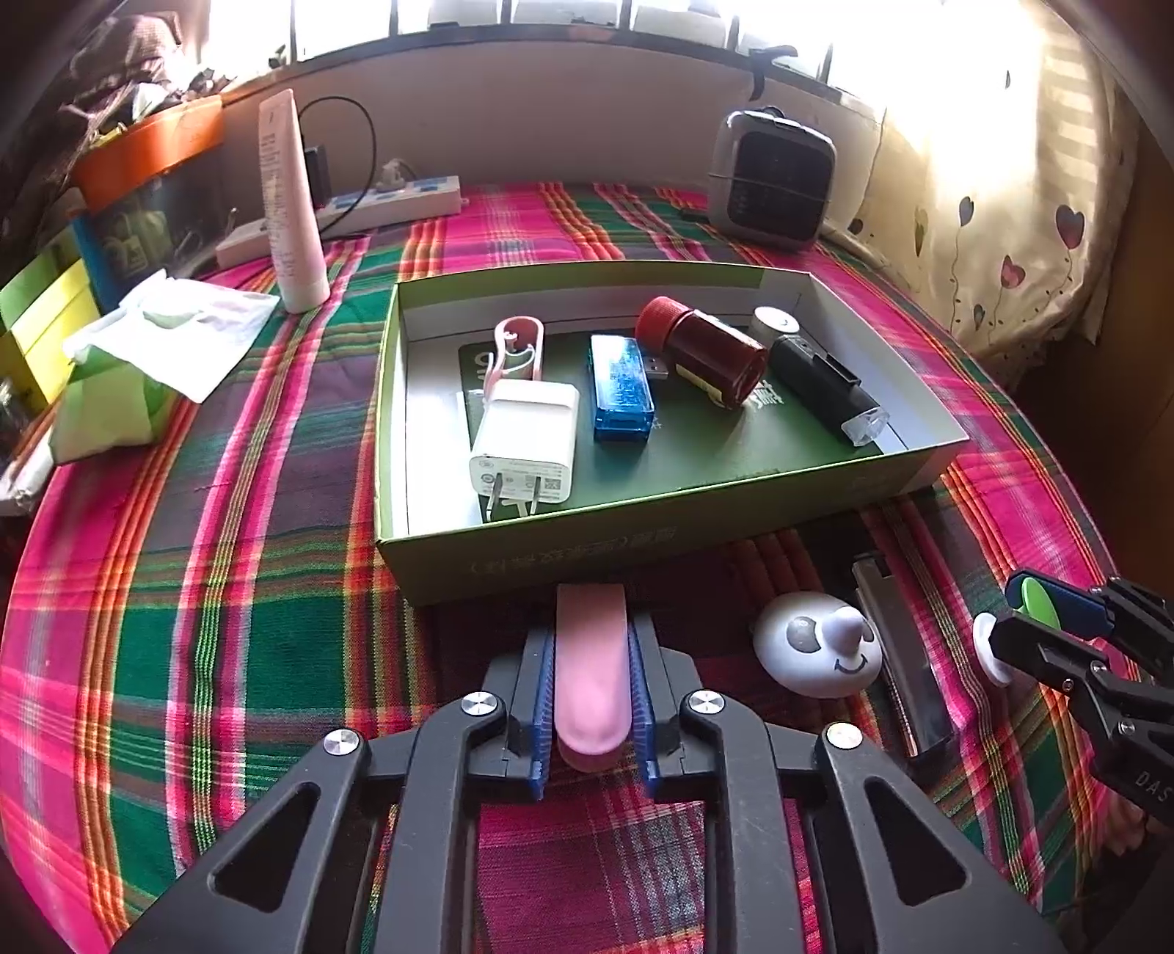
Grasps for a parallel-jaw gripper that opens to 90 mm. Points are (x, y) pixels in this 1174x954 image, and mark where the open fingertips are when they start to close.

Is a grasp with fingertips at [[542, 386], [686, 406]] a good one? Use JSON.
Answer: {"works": true}

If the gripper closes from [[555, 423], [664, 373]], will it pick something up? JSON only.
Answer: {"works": false, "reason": "blocked"}

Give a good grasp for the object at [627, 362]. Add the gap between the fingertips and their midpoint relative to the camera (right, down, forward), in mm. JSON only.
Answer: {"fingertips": [[565, 396], [663, 400]], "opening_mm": 42, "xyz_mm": [12, -42, 185]}

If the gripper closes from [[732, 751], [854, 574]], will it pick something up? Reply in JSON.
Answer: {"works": true}

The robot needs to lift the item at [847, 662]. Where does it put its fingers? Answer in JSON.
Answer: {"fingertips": [[756, 763], [843, 564]]}

